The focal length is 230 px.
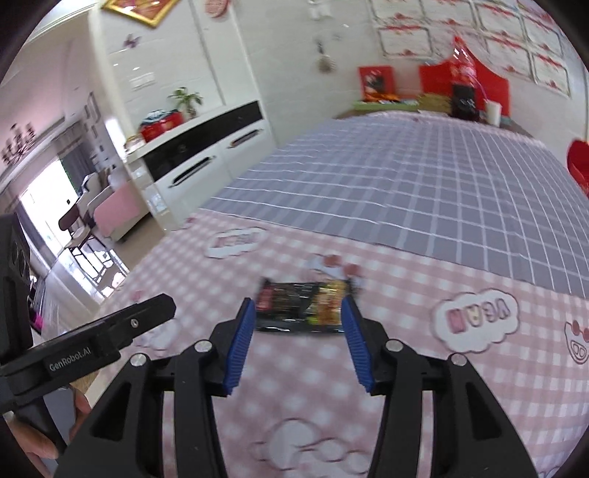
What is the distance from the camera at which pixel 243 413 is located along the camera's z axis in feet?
0.445

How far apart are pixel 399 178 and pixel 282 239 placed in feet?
0.701

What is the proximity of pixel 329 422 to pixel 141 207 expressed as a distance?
293.7cm

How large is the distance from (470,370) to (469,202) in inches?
11.11

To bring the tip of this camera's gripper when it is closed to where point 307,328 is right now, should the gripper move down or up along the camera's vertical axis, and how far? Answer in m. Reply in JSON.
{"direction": "down", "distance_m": 0.031}

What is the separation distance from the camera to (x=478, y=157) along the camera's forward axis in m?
0.332

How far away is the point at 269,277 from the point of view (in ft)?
0.780

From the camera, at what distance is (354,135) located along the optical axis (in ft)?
1.758

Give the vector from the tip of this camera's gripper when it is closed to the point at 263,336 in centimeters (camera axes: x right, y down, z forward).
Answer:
(-3.0, 4.2, 5.7)

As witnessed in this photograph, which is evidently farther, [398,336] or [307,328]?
[307,328]

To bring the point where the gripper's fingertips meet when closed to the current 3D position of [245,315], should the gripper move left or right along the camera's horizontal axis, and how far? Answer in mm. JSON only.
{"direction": "left", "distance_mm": 25}

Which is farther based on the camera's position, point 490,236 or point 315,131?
point 315,131

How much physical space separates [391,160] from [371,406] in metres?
0.397

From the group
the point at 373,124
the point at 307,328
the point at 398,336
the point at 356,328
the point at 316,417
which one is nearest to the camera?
the point at 356,328

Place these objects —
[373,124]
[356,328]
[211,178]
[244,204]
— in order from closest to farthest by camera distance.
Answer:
[356,328] < [244,204] < [373,124] < [211,178]

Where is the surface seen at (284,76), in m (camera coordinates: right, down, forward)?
(-0.074, -1.041, 1.106)

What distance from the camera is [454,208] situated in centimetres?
24.5

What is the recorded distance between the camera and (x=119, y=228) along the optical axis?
81.83 inches

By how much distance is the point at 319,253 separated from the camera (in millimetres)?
246

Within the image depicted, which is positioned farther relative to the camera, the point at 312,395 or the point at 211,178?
the point at 211,178

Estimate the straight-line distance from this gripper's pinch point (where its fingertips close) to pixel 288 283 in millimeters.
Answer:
87

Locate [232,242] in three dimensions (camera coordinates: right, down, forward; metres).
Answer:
(-0.087, -0.005, 0.302)

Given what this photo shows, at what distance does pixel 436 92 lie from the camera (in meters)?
0.646

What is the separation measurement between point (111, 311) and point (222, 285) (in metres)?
0.206

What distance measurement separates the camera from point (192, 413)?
45mm

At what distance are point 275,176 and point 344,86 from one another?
975 millimetres

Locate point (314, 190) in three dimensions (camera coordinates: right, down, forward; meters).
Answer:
(0.029, -0.088, 0.351)
